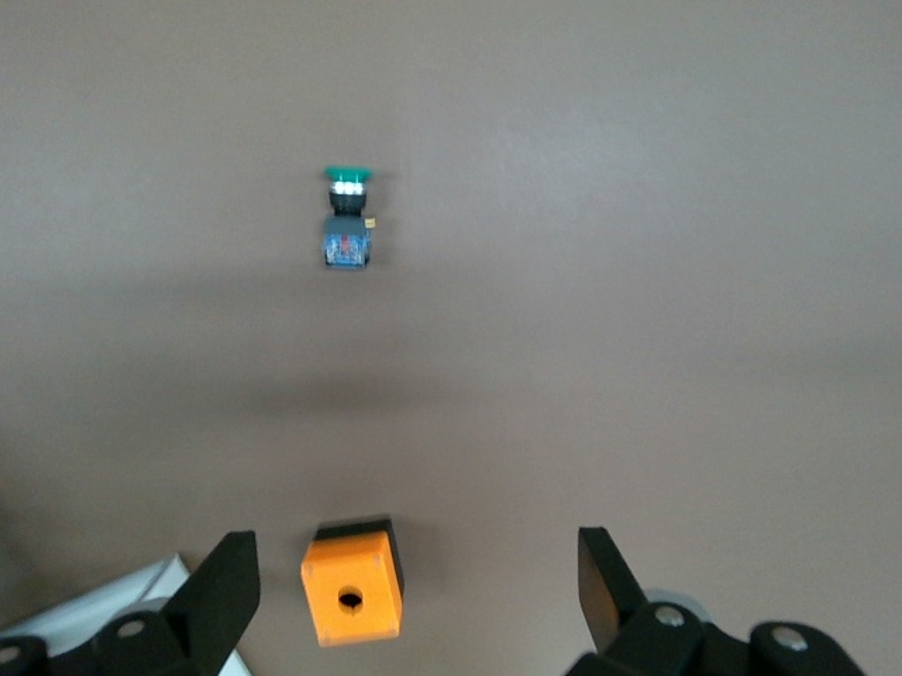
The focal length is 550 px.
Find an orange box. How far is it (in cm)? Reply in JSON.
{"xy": [348, 571], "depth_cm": 46.4}
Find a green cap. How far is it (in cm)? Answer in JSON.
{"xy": [353, 175], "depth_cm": 42.6}
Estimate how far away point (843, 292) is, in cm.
47.1
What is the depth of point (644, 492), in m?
0.514
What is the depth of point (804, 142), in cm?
44.4
